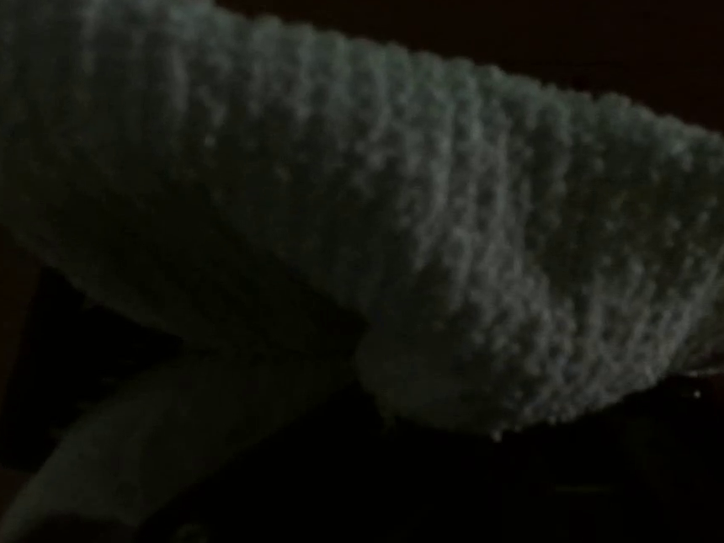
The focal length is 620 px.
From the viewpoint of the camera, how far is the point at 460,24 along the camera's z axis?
24.4cm

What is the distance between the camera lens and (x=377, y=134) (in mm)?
69

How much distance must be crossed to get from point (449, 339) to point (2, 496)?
25.1cm

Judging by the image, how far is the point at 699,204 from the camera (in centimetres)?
7.6

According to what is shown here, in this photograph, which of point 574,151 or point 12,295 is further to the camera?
point 12,295

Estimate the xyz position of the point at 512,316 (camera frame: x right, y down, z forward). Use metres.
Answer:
(0.019, 0.006, 0.076)

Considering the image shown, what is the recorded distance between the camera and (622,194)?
0.075 meters

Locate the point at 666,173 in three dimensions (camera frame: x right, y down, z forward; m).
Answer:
(0.037, -0.012, 0.075)

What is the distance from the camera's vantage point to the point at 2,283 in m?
0.243

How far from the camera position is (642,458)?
0.305 ft

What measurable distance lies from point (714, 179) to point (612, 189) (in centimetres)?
1.3

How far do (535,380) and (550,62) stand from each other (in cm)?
20.5

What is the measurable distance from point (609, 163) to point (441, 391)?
3.6cm

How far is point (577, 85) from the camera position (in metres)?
0.252

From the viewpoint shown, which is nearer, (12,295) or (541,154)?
(541,154)

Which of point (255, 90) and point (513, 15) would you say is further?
point (513, 15)

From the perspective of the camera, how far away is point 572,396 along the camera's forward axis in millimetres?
83

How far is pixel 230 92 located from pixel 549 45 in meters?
0.215

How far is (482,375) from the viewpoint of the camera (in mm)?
79

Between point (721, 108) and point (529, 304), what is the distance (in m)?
0.237

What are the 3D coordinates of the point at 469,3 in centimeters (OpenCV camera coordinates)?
(4.3, -10.7, 24.3)
